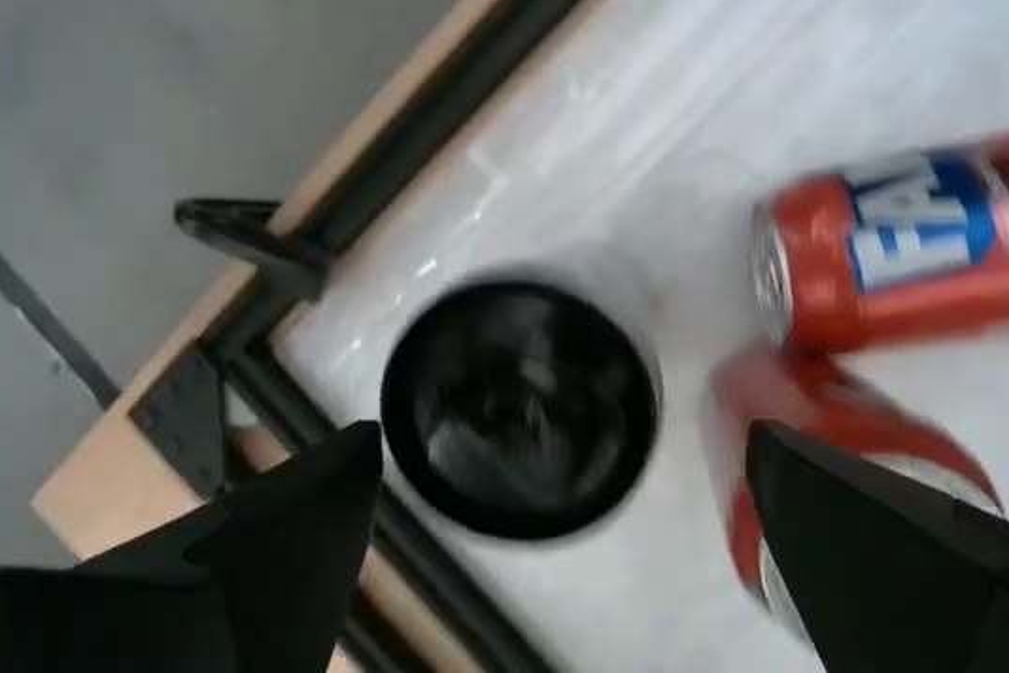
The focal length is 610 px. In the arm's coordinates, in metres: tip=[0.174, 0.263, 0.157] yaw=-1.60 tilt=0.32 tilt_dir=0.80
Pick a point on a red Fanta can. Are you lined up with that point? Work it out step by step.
Red Fanta can: pixel (932, 231)
Spot straight below the gripper: (618, 334)
Offset right in the picture ≈ 0.095 m
Offset up in the picture ≈ 0.041 m
Picture right, in the arm's axes = (cos(yaw), sin(yaw)) = (cos(-1.60), sin(-1.60)) = (-0.029, -1.000)
Picture up, in the arm's axes = (-sin(yaw), cos(yaw)) = (1.000, -0.029)
Move = offset right × picture right + offset up × picture up = 0.095 × (-0.029, -1.000) + 0.041 × (1.000, -0.029) = (0.038, -0.096) m
New position = tip + move = (0.174, 0.263) + (0.038, -0.096) = (0.212, 0.167) m
Length of the move = √(0.038² + (-0.096)²) = 0.103 m
Lined up (within 0.02 m)? 0.103 ≥ 0.02, so no
